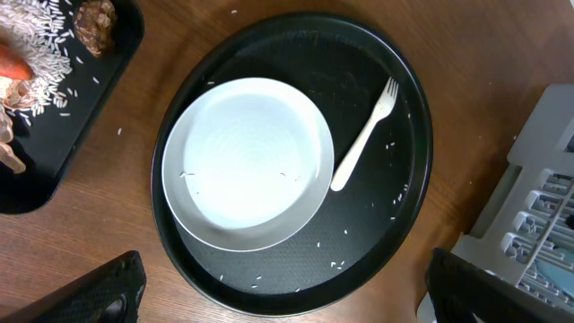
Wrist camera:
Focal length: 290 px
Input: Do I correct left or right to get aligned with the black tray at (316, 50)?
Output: To bring the tool in line with the black tray at (316, 50), nudge it right.
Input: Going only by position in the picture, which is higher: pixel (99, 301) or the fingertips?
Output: The fingertips are higher in the picture.
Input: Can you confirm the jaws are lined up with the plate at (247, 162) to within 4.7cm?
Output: no
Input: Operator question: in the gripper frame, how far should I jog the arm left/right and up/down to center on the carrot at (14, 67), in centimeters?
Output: To center the carrot at (14, 67) on the tool axis, the gripper moves 20.7cm to the left and 4.0cm up.
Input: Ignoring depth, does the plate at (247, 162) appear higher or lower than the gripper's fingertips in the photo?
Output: The plate at (247, 162) is higher in the photo.
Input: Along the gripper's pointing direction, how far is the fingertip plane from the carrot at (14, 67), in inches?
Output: The axial distance from the jaws to the carrot at (14, 67) is 6.1in.
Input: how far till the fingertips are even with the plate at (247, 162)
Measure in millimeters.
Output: Along where the gripper points, the separation between its tips and the plate at (247, 162) is 218mm.
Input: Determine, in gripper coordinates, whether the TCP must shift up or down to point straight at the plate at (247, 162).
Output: In gripper coordinates, pointing straight at the plate at (247, 162) requires the gripper to move down.
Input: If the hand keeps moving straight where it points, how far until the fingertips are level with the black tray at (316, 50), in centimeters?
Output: Along the gripper's pointing direction, the black tray at (316, 50) lies ahead of the fingertips by 27.6cm.
